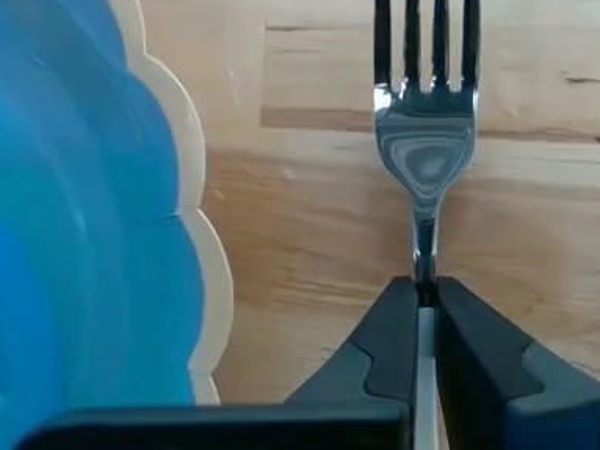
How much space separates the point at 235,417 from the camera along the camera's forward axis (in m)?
0.04

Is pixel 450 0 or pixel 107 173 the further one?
pixel 107 173

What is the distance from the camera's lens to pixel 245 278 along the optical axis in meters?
0.14

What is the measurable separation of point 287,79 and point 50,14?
0.221 feet

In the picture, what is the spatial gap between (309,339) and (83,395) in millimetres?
62

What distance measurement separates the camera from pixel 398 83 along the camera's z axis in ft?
0.38

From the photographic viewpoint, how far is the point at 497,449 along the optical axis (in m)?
0.06

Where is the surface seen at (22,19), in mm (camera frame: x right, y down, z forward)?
(-76, -57, 152)

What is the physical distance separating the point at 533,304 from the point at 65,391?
0.13 metres

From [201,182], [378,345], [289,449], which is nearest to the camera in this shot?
[289,449]

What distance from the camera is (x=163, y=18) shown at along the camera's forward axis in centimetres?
15.2

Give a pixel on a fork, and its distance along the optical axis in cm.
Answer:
(428,102), 10.6 cm

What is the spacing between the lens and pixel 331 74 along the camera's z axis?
138 mm

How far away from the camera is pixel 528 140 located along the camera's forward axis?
0.12 meters

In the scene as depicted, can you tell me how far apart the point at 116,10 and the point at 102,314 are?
0.08m

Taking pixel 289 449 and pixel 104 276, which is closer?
pixel 289 449

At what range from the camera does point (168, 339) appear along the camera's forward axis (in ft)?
0.46

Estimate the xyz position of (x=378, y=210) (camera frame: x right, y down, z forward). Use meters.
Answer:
(0.021, -0.004, 0.134)
